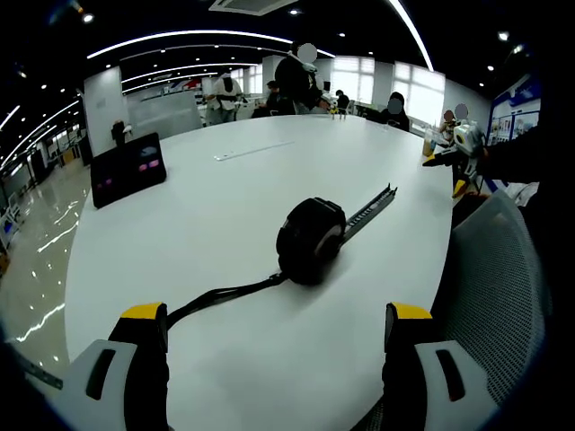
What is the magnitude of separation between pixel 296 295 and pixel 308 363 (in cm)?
8.0

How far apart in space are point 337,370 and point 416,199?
42.9 cm

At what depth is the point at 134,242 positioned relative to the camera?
0.250 metres

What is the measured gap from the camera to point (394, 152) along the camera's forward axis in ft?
2.387

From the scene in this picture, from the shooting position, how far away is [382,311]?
0.185 meters

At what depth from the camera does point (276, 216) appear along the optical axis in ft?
1.048

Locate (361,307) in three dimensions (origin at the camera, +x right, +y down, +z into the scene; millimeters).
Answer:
(90, 102, 191)

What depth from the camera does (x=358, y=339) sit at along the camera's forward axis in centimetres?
16.0

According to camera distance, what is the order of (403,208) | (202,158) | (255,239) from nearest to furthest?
(255,239) < (403,208) < (202,158)

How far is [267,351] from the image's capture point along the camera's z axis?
0.500ft

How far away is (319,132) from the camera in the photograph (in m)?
0.878

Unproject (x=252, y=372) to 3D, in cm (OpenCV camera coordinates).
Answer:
(-2.9, 14.3, 13.4)

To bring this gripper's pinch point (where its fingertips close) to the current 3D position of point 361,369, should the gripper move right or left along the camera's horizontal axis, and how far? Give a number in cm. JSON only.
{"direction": "right", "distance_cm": 7.4}

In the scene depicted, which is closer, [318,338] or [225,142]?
[318,338]

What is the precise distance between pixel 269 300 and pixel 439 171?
2.843ft

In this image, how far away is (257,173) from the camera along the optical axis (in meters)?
0.454

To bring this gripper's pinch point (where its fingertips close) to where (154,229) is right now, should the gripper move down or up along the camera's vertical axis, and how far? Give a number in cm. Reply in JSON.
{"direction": "up", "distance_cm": 4.1}

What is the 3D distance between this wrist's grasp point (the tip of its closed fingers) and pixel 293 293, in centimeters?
9.6

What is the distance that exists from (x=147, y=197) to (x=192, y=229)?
0.196m

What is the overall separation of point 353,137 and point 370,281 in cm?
83.5

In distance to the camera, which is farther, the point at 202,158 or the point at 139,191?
the point at 202,158

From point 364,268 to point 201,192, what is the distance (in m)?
0.341

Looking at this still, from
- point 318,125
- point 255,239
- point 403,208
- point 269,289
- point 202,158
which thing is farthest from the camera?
point 318,125

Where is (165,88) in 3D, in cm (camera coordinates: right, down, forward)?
(-402.9, -447.6, 439.1)

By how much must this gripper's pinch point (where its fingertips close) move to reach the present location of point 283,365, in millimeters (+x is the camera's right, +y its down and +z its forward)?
(-4, 79, 25)

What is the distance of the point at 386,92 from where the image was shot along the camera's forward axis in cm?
405.5

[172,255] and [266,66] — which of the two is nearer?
[172,255]
